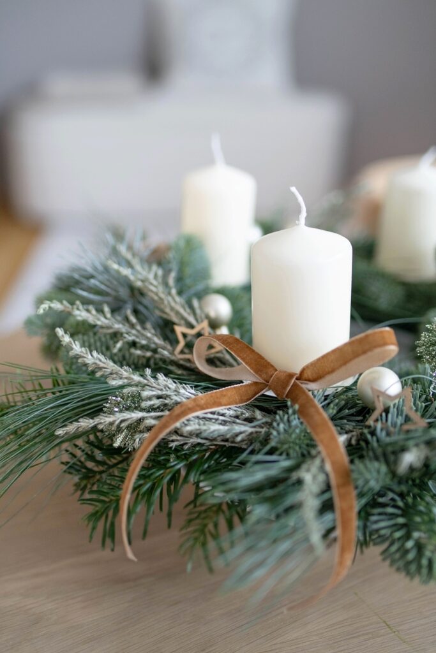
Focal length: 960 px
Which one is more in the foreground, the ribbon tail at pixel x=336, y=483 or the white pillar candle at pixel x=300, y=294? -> The ribbon tail.
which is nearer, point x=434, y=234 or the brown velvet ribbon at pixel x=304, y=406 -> The brown velvet ribbon at pixel x=304, y=406.
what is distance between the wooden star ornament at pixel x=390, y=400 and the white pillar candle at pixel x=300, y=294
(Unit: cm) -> 9.7 cm.
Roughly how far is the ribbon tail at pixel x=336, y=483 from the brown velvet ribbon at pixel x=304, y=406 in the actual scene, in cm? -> 6.1 cm.
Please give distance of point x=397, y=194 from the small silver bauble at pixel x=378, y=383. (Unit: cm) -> 34.5 cm.
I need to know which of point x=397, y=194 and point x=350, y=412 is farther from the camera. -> Point x=397, y=194.
